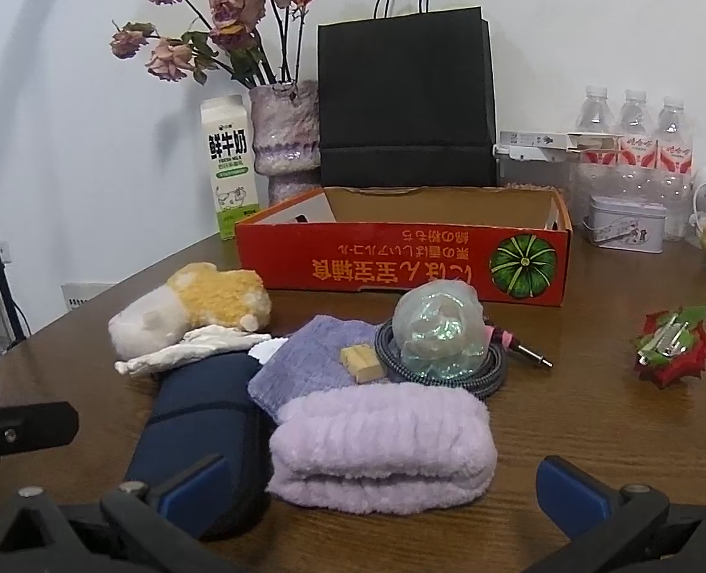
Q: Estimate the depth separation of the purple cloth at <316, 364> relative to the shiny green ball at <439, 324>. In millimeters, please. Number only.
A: 41
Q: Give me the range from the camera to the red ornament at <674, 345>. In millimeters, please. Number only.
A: 247
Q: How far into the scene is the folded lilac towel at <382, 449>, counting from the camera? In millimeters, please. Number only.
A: 176
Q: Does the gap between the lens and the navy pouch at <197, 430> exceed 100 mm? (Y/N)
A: Y
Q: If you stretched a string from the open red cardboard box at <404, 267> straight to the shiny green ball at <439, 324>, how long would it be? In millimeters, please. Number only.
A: 159
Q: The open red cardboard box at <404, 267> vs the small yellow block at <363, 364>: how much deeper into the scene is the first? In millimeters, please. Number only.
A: 126
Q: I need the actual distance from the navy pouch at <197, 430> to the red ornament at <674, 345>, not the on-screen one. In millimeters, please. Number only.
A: 290
